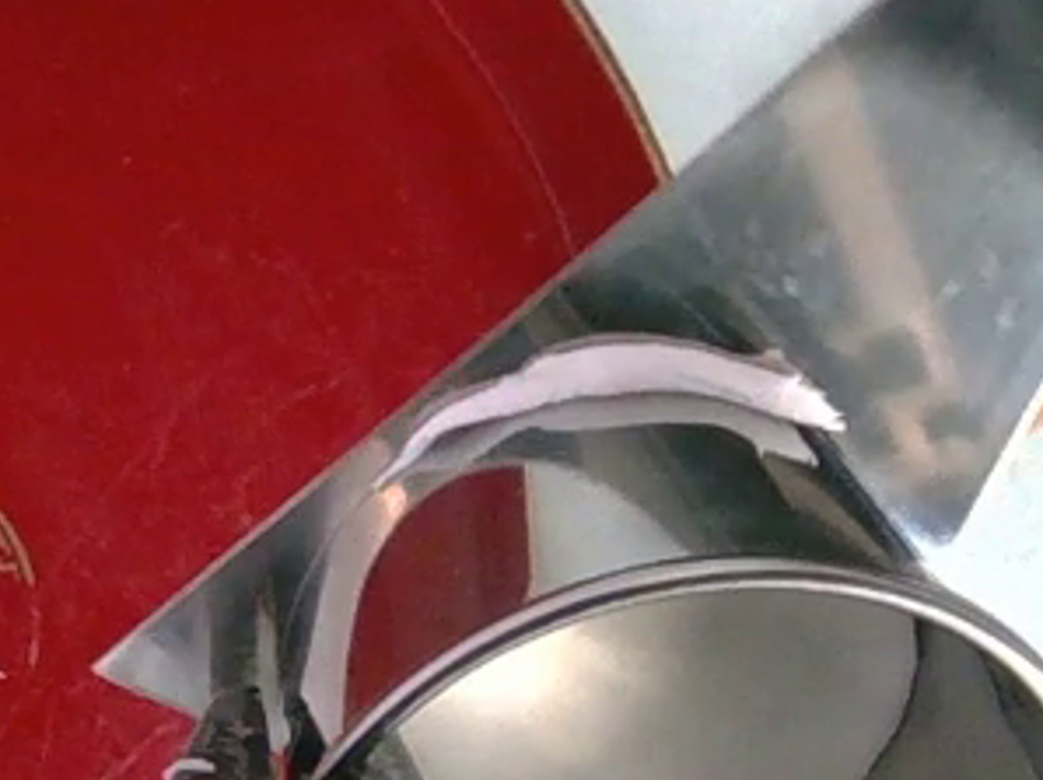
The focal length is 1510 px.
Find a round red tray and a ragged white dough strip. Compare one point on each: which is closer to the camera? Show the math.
Round red tray: at (26, 82), depth ≈ 22.5 cm
Ragged white dough strip: at (593, 383), depth ≈ 13.4 cm
Depths: 13.4 < 22.5
Closer: ragged white dough strip
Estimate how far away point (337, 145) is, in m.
0.24
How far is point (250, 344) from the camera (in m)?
0.25
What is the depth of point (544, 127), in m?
0.24
